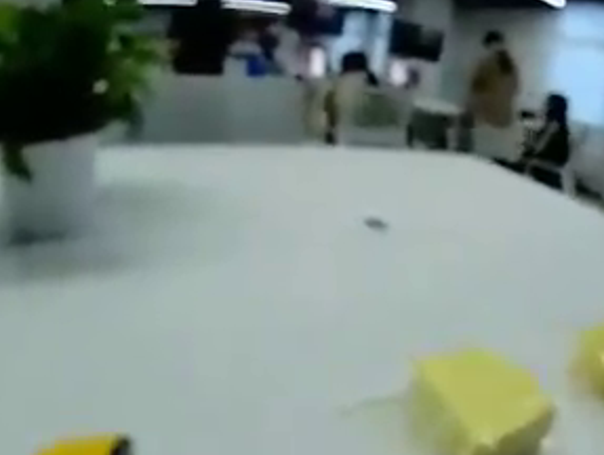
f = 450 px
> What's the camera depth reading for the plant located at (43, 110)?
435 mm
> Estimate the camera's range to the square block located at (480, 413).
242 mm
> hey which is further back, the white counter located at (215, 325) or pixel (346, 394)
the white counter located at (215, 325)
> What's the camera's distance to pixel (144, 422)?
265 mm
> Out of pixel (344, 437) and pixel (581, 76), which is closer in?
pixel (344, 437)
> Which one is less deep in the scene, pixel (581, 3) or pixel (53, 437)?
pixel (53, 437)
